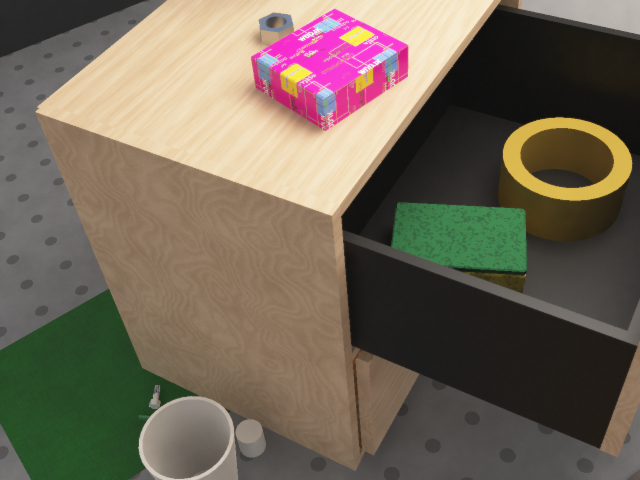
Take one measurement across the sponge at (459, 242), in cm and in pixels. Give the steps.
Real span ≈ 10.6 cm
Edge pixels: (392, 234), (526, 251)
Span in the image = √((526 − 392)² + (251 − 234)²) = 135 px
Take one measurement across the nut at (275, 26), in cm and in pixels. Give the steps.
Real span ≈ 2.7 cm
Edge pixels: (261, 34), (291, 18)
Span in the image = √((291 − 261)² + (34 − 18)²) = 34 px
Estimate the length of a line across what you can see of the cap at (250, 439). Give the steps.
Real span ≈ 3.5 cm
Edge pixels: (246, 420), (255, 456)
Span in the image = √((255 − 246)² + (456 − 420)²) = 37 px
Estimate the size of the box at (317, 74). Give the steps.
Real span ≈ 8.9 cm
Edge pixels: (278, 100), (381, 32)
Span in the image = √((381 − 278)² + (100 − 32)²) = 123 px
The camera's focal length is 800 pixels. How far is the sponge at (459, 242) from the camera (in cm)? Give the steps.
Depth = focal length × real span / span in the image = 800 × 10.6 / 135 = 62.8 cm
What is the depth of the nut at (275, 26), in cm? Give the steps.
Depth = focal length × real span / span in the image = 800 × 2.7 / 34 = 63.5 cm
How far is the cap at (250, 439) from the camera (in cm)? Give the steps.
Depth = focal length × real span / span in the image = 800 × 3.5 / 37 = 75.7 cm
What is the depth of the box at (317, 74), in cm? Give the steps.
Depth = focal length × real span / span in the image = 800 × 8.9 / 123 = 57.9 cm
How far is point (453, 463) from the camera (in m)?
0.731
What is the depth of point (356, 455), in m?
0.719
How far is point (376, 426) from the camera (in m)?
0.703
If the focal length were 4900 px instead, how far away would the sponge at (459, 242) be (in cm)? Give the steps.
Depth = focal length × real span / span in the image = 4900 × 10.6 / 135 = 384.7 cm
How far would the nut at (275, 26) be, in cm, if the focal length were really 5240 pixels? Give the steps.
Depth = focal length × real span / span in the image = 5240 × 2.7 / 34 = 416.1 cm
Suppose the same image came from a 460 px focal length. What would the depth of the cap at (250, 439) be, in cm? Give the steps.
Depth = focal length × real span / span in the image = 460 × 3.5 / 37 = 43.5 cm
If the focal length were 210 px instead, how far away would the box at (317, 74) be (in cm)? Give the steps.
Depth = focal length × real span / span in the image = 210 × 8.9 / 123 = 15.2 cm
